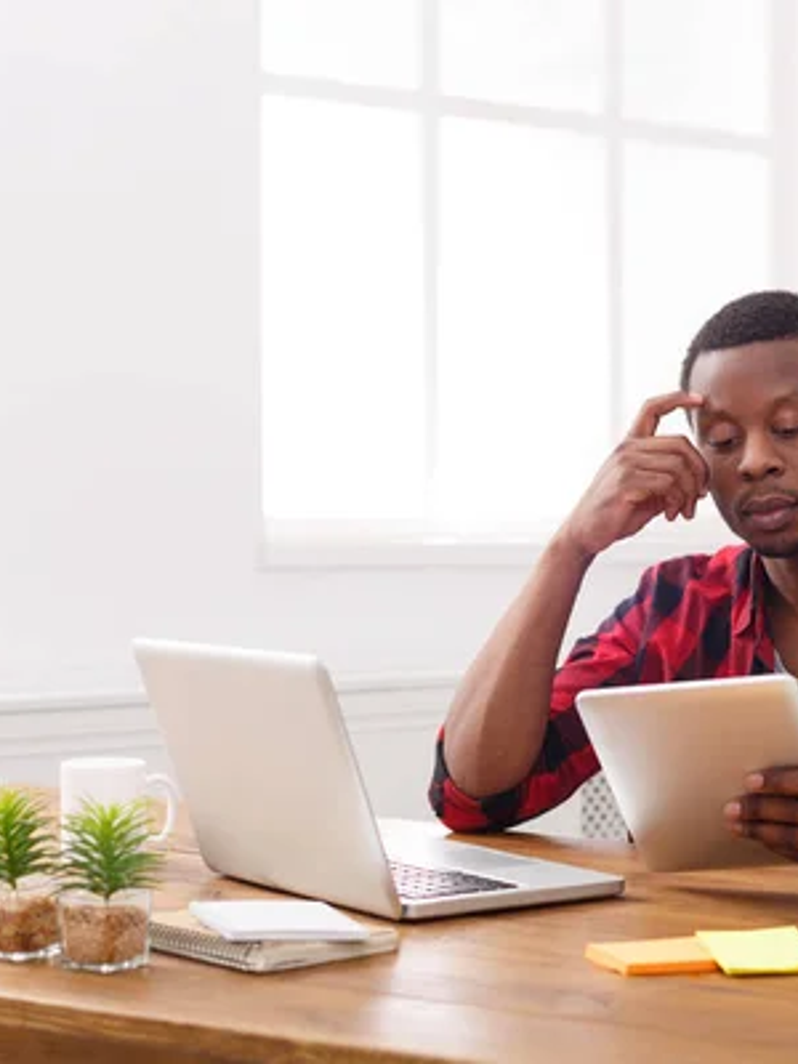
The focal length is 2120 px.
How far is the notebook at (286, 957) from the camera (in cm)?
149.2
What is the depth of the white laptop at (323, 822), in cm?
170.5
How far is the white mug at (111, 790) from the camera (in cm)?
196.3
